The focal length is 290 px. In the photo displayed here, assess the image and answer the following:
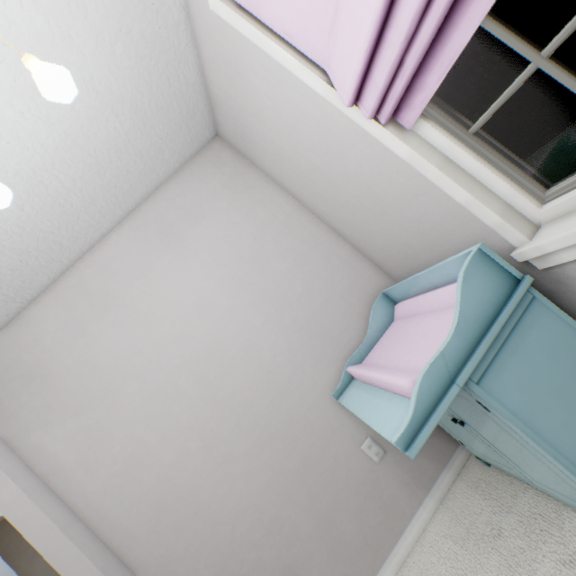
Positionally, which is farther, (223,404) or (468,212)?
(223,404)

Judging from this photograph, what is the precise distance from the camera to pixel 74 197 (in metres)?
1.42

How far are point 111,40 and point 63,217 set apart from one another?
82 centimetres

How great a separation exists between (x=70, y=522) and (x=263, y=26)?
93.7 inches

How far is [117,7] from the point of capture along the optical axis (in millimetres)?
1037

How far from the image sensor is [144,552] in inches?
58.1

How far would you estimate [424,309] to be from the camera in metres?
1.32

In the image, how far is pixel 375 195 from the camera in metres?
1.34

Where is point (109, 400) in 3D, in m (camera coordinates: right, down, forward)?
(-1.00, 0.63, 1.60)

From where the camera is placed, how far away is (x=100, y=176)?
1.46 metres

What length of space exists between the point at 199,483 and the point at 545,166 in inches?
698

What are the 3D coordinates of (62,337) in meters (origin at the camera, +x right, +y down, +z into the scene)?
(-1.29, 0.28, 1.65)

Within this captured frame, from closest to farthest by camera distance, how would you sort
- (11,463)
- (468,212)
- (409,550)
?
(468,212)
(11,463)
(409,550)

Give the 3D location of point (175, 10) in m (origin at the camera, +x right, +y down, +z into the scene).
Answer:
(-0.47, -1.16, 1.20)

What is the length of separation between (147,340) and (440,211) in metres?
1.64

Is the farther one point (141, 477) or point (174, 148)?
point (174, 148)

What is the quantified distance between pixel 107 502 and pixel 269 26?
7.57 feet

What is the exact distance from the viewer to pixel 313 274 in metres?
1.83

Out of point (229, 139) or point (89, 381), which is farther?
point (229, 139)

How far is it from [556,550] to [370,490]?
777 mm

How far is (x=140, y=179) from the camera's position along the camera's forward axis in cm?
169

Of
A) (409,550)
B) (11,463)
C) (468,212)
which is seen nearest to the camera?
(468,212)

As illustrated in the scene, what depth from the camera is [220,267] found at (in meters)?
1.80
